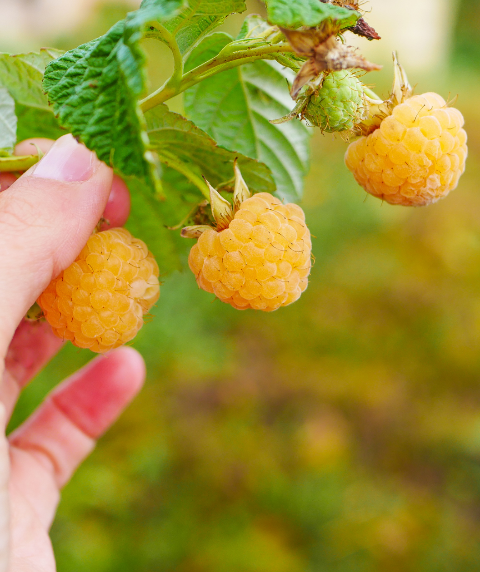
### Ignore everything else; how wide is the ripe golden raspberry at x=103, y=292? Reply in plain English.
The ripe golden raspberry at x=103, y=292 is approximately 0.8 inches in width.

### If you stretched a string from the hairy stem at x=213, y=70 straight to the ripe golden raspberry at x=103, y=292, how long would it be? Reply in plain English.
From the hairy stem at x=213, y=70 to the ripe golden raspberry at x=103, y=292 it is 1.6 inches.

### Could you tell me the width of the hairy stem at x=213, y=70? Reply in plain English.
The true width of the hairy stem at x=213, y=70 is 0.1 inches.

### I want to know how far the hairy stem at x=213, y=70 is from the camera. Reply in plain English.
The range from the camera to the hairy stem at x=213, y=70 is 5.1 inches.

